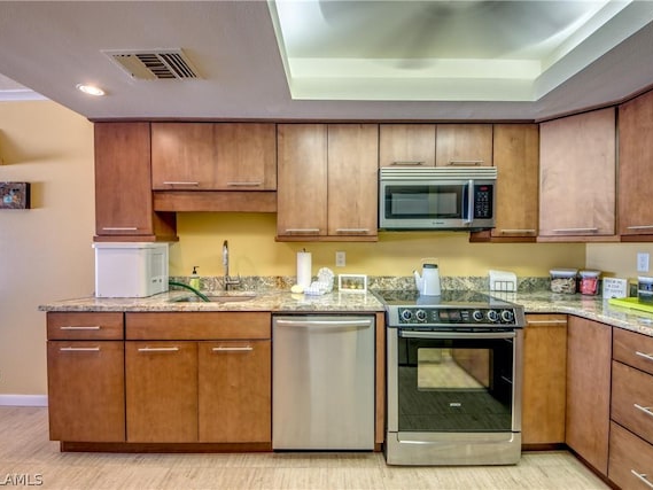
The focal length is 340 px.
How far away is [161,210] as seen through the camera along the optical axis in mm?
2428

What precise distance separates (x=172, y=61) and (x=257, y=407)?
1.96 metres

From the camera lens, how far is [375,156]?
2407mm

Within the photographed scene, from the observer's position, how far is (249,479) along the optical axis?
6.27 feet

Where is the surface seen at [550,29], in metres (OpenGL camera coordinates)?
(1.20, 1.16, -1.79)

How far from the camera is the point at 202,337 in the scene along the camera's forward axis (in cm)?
206

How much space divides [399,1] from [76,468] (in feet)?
10.2

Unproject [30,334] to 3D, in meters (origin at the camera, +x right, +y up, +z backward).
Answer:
(-2.43, -0.74, -2.77)

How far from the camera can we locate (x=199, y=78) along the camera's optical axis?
177cm

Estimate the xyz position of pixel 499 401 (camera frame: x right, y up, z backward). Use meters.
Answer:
(1.05, -0.94, -2.03)

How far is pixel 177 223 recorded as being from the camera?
2.73 meters

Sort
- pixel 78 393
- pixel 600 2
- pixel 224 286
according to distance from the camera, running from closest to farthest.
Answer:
pixel 600 2 → pixel 78 393 → pixel 224 286

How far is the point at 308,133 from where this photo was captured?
2398mm

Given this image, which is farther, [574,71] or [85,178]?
[85,178]

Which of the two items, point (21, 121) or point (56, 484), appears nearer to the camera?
point (56, 484)

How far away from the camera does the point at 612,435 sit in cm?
175

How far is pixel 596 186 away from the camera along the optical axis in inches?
86.3

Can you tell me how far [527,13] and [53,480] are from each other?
357 cm

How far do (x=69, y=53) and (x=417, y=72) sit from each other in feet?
6.15

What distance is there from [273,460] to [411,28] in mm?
2619

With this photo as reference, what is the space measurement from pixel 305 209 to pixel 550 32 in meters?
1.74

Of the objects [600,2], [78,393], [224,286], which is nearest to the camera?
[600,2]

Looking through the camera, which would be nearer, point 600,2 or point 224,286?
point 600,2
